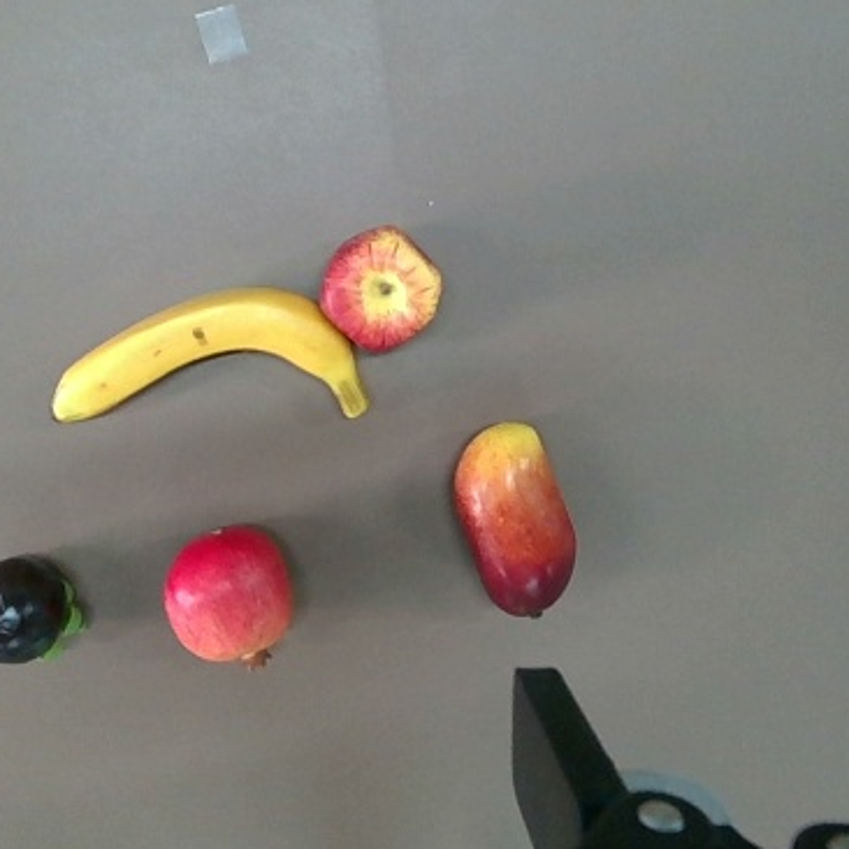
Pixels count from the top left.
Operator: Which way would a fan aimed from the apple located at (x=379, y=286) at the banana located at (x=214, y=344) push the air, left or right as seen by the camera?
Robot: Left.
Operator: Were the banana located at (x=214, y=344) and the apple located at (x=379, y=286) swapped, would the camera then see the banana located at (x=214, y=344) to the left or right of the apple located at (x=379, y=286)?
Robot: Right.
